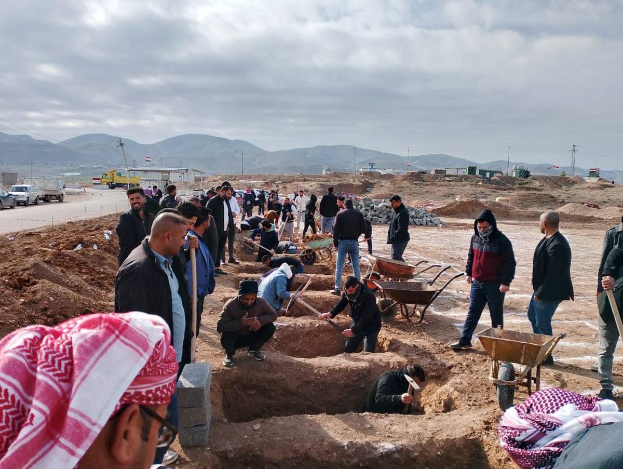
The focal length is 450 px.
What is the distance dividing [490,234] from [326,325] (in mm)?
3003

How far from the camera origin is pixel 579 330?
720cm

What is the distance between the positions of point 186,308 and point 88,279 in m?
6.12

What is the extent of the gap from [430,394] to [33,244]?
996 cm

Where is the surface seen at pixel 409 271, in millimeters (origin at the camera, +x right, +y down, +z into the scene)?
(1888, 721, 8625)

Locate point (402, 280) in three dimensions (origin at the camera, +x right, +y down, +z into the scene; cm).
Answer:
(178, 90, 880)

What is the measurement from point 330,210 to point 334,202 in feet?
0.85

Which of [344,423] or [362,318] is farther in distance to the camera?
[362,318]

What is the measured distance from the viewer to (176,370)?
1245 millimetres

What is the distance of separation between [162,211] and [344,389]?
327cm

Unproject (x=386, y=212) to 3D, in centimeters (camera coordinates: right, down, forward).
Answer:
(424, -123, 2528)

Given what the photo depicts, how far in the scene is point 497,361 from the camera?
4.86m

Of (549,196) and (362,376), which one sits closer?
(362,376)

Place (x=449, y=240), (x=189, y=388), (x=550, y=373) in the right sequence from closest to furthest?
1. (x=189, y=388)
2. (x=550, y=373)
3. (x=449, y=240)

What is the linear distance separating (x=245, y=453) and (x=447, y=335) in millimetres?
3999

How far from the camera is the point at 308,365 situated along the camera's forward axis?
5.66 meters

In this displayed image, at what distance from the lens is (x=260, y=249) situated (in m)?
11.7

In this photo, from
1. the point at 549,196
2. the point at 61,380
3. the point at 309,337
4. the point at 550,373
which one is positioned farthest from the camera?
the point at 549,196

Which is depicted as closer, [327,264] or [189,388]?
[189,388]

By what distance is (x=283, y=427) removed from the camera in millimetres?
4277

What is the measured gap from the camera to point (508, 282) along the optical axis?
570cm

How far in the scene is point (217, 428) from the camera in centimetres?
417

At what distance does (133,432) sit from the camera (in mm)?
1117
